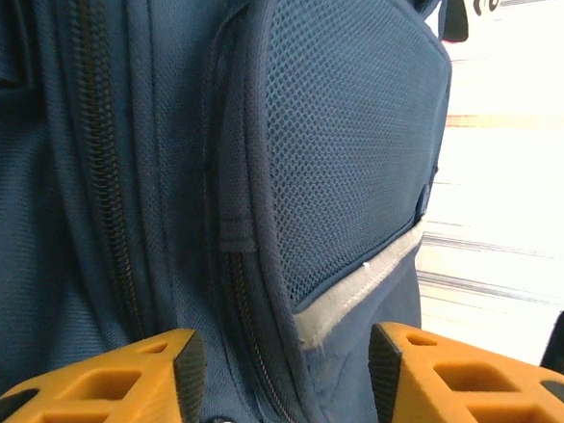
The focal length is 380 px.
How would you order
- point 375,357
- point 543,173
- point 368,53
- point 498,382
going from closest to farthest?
point 498,382, point 375,357, point 368,53, point 543,173

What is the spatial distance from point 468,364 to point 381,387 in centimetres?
2.3

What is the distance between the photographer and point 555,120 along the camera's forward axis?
61.4cm

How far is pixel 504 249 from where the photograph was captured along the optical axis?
63.0 centimetres

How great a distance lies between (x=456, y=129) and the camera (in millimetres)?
687

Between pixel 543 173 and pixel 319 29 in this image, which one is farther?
pixel 543 173

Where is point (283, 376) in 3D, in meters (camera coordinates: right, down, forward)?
(0.000, 0.045, 0.103)

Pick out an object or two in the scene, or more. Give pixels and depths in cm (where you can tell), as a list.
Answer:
- pale grey strip (356, 294)
- navy mesh side pocket (346, 140)
- dark zip (102, 168): 7.9 cm

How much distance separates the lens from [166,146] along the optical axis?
3.32 inches

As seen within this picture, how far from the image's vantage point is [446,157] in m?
0.690

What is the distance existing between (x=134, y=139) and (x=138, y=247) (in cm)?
2.5

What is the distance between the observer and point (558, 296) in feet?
1.932

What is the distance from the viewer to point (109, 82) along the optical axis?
0.074m

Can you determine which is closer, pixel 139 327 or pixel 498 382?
pixel 498 382

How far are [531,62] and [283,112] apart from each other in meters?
0.735

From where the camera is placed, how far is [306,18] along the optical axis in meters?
0.094

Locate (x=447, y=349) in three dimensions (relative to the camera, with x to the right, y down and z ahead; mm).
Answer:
(33, 28, 75)

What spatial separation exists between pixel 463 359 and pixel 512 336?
66.5cm
